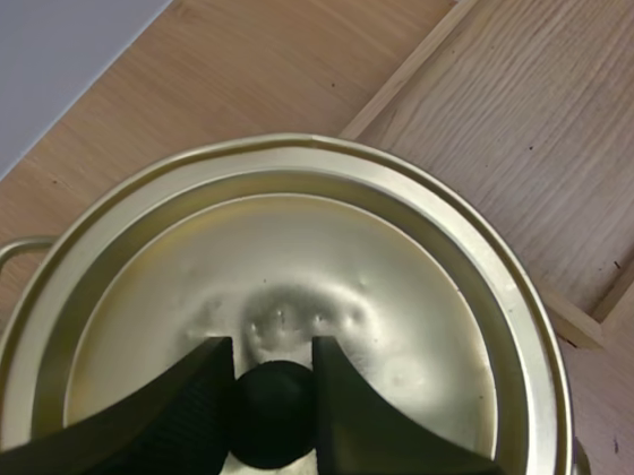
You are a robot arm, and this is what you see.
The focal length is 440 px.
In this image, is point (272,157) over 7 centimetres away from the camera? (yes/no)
Yes.
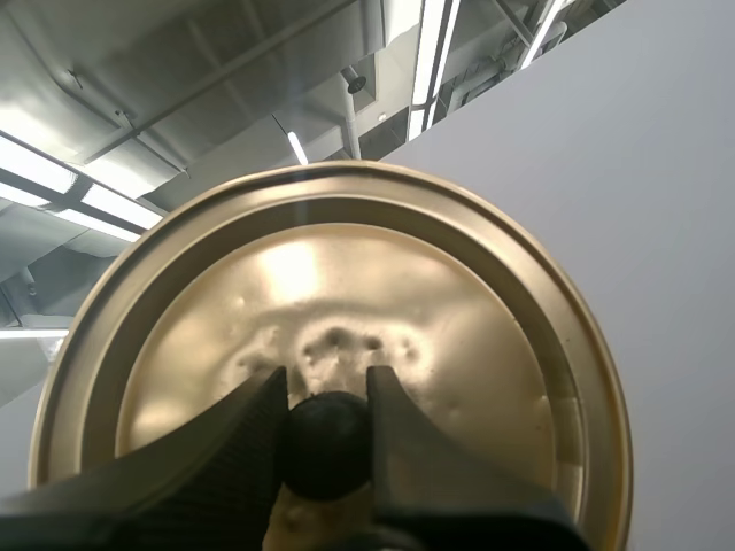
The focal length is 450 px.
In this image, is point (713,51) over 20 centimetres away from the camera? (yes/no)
Yes.
